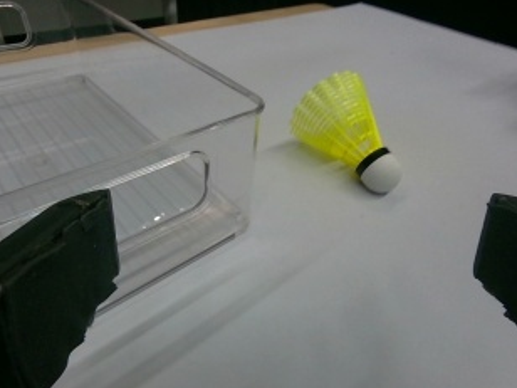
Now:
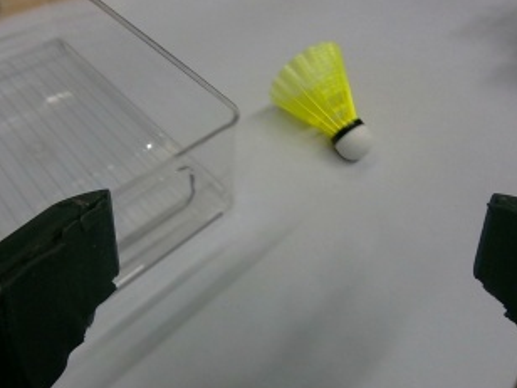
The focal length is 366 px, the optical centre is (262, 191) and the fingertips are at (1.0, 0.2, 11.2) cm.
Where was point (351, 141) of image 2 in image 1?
[378, 170]
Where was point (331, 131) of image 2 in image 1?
[356, 160]
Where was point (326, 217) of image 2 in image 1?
[354, 248]
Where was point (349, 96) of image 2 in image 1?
[375, 126]
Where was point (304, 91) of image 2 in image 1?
[328, 116]
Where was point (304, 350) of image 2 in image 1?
out of view
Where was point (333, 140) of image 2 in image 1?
[358, 171]
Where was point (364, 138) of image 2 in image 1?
[392, 166]
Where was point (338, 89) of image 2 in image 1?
[363, 117]
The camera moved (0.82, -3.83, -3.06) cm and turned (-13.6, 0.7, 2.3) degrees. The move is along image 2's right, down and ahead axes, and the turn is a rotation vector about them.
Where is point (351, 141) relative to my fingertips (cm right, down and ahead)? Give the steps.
In image 1: (378, 170)
Lens distortion: small
Corrected for the turn = (378, 170) rotated by (13.6, -0.7, -2.3) degrees = (375, 75)
Parallax in y = 75 − 141 = -66 px
Pixels from centre = 75 − 191 = -116 px
Depth = (focal length × move down − pixels from centre × move ahead) / parallax = (366 × (-3.83) − (-116) × (-3.06)) / (-66) = (-1401.78 − 354.96) / (-66) = -1756.74 / (-66) = 26.6 cm
Right of the camera = (x − centre x) × depth / focal length = (351 − 262) × 26.6 / 366 = 6.5 cm
Down from the camera = (y − centre y) × depth / focal length = (141 − 191) × 26.6 / 366 = -3.6 cm
From the fingertips = (right, down, depth) − fingertips = (6.5, -3.6, 26.6) − (1.0, 0.2, 11.2) = (5.5, -3.8, 15.4) cm
Would closing now pinch that exact spot? no
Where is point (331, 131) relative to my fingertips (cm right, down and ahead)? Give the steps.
In image 1: (356, 160)
Lens distortion: small
Corrected for the turn = (356, 160) rotated by (13.6, -0.7, -2.3) degrees = (353, 65)
Parallax in y = 65 − 131 = -66 px
Pixels from centre = 65 − 191 = -126 px
Depth = (focal length × move down − pixels from centre × move ahead) / parallax = (366 × (-3.83) − (-126) × (-3.06)) / (-66) = (-1401.78 − 385.56) / (-66) = -1787.34 / (-66) = 27.1 cm
Right of the camera = (x − centre x) × depth / focal length = (331 − 262) × 27.1 / 366 = 5.1 cm
Down from the camera = (y − centre y) × depth / focal length = (131 − 191) × 27.1 / 366 = -4.4 cm
From the fingertips = (right, down, depth) − fingertips = (5.1, -4.4, 27.1) − (1.0, 0.2, 11.2) = (4.1, -4.6, 15.9) cm
Would closing now pinch that exact spot? no
